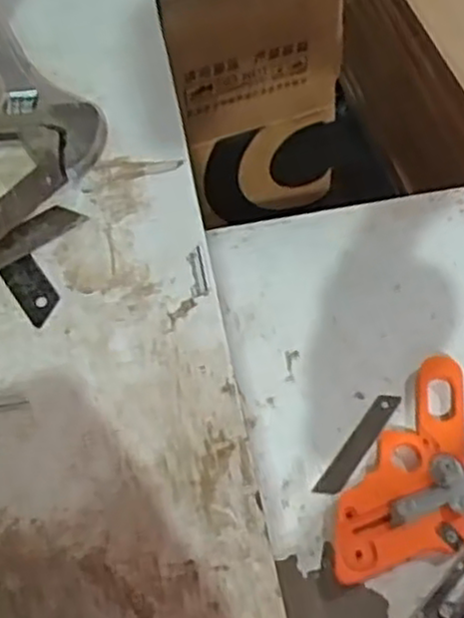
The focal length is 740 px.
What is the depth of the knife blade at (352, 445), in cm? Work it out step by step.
Edge pixels: (393, 396), (323, 494)
True size ≈ 9.5 cm
Apparent size = √((393 − 323)² + (494 − 396)²) = 120 px
Distance from the camera = focal length × true size / apparent size = 740 × 9.5 / 120 = 58.6 cm
